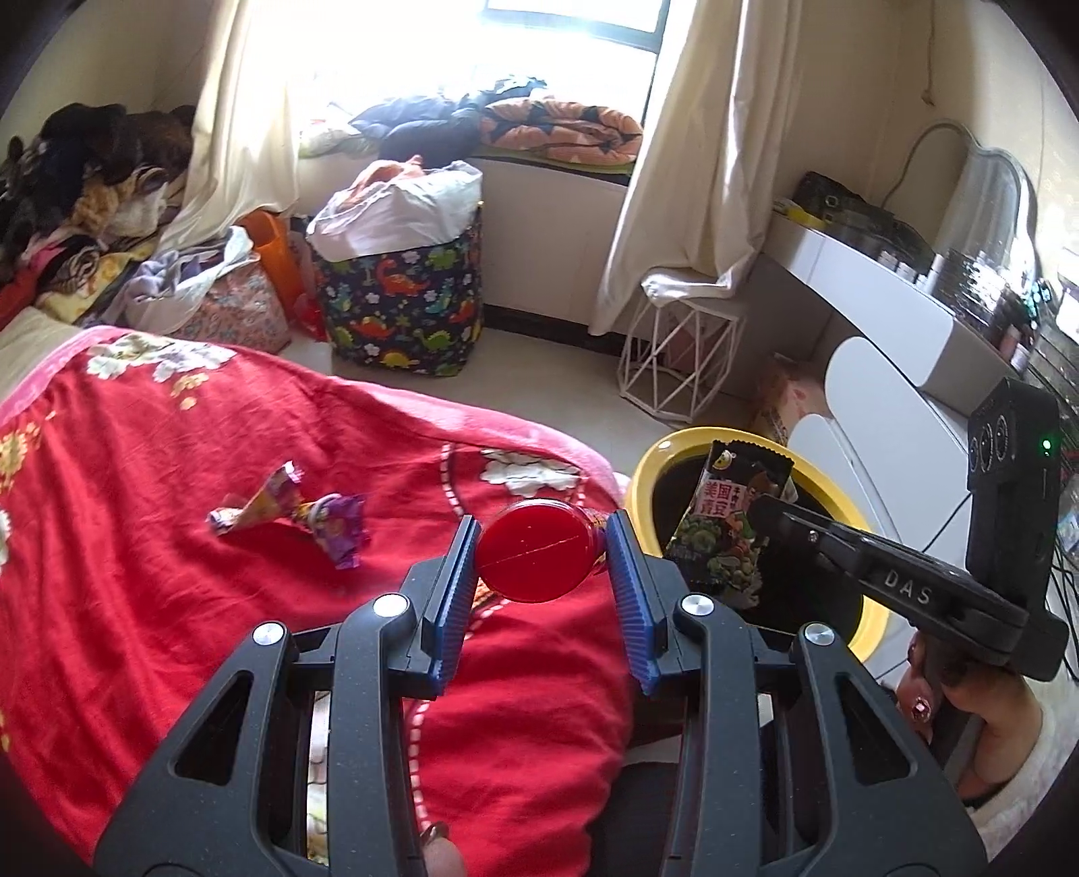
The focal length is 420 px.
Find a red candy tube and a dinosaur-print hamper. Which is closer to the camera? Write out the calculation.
Red candy tube: at (541, 546), depth ≈ 10.4 cm
Dinosaur-print hamper: at (410, 309), depth ≈ 106.5 cm
Comparison: 10.4 < 106.5
Closer: red candy tube
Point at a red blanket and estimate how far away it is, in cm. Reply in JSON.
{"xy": [507, 726], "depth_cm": 17.3}
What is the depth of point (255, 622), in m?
0.180
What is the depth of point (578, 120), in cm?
108.0
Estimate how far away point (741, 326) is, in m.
1.158
